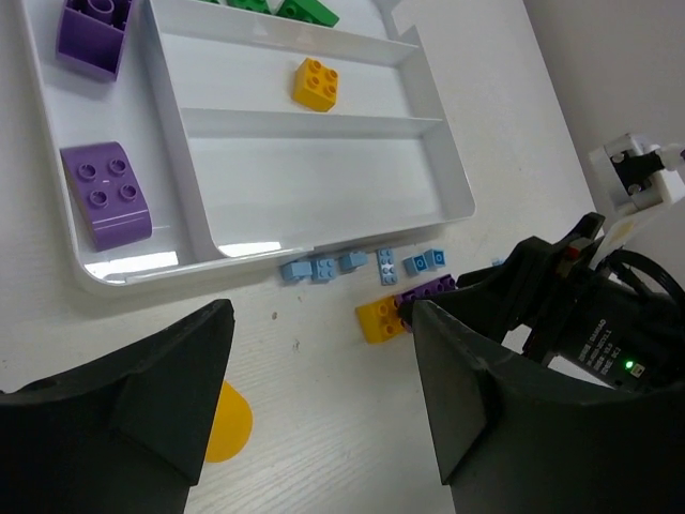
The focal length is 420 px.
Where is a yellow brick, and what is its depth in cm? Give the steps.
Position in the image: (315, 91)
Opposite edges: (295, 75), (336, 95)
Size in the image = sqrt((336 - 295)**2 + (95 - 75)**2) = 46 px
Physical size ~ 3.9 cm
Depth = focal length * physical size / size in the image = 420 * 3.9 / 46 = 35.6 cm
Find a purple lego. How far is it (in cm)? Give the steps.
Position in the image: (103, 184)
Opposite edges: (87, 145), (128, 242)
Size in the image = sqrt((128 - 87)**2 + (242 - 145)**2) = 105 px
Physical size ~ 5.9 cm
Depth = focal length * physical size / size in the image = 420 * 5.9 / 105 = 23.6 cm
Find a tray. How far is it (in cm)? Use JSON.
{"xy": [255, 181], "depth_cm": 31.0}
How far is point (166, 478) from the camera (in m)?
0.09
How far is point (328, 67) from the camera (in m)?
0.38
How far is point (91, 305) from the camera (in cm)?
23.5
